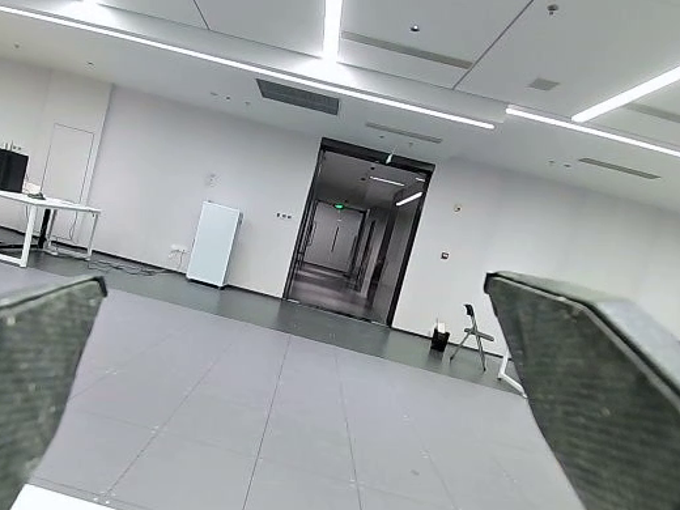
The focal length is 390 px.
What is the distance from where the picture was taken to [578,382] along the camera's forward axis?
2.71 inches

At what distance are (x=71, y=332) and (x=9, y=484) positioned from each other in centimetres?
2.9

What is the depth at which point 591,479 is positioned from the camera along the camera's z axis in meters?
0.067

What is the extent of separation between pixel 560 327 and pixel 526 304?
0.010 m

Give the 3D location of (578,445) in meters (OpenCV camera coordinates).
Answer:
(0.041, 0.033, 0.070)

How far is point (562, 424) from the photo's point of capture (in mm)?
74

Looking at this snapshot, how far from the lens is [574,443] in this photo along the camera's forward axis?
71 mm

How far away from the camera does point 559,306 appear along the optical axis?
0.071 meters

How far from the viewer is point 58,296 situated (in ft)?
0.245

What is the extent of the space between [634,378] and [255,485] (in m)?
1.921

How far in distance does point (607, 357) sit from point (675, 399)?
0.033 feet

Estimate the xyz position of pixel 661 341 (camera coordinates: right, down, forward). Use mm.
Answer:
(46, 13, 59)

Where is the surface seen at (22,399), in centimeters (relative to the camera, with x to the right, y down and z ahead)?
(-5.4, 2.5, 6.4)

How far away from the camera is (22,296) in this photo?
0.064m

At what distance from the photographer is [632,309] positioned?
6.6cm

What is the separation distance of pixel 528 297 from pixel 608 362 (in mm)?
20

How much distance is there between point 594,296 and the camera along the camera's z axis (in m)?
0.069
